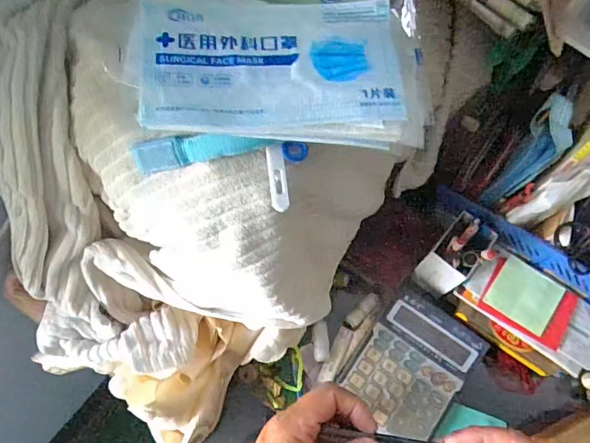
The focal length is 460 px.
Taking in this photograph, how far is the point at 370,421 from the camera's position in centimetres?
35.4

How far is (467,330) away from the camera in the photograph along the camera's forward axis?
60.2cm

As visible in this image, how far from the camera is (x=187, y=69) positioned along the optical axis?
29.6 cm

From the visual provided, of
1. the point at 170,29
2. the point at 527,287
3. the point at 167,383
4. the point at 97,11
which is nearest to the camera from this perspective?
the point at 170,29

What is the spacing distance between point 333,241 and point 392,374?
21.8 centimetres

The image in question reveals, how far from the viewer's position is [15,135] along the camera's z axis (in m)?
0.382

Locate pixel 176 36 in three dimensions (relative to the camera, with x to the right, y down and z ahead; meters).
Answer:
(-0.078, -0.121, 0.302)

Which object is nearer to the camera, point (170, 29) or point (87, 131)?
point (170, 29)

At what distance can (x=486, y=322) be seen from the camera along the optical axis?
23.63 inches

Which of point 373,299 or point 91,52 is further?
point 373,299

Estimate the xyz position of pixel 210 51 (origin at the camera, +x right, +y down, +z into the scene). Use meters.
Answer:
(-0.055, -0.112, 0.303)

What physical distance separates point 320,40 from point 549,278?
46.2cm

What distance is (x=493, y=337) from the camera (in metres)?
0.593

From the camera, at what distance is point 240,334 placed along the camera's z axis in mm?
544

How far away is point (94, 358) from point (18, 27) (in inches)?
14.14

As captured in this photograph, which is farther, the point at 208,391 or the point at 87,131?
the point at 208,391

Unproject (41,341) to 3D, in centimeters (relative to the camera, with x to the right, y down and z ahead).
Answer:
(-30.5, 14.5, 55.2)

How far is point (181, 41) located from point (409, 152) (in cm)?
32.3

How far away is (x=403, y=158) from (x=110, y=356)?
414 mm

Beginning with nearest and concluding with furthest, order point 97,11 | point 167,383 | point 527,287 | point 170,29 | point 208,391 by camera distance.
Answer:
point 170,29 → point 97,11 → point 167,383 → point 208,391 → point 527,287

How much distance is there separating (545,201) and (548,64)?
0.146 metres

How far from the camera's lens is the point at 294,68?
30.4cm

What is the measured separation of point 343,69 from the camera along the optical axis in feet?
0.997
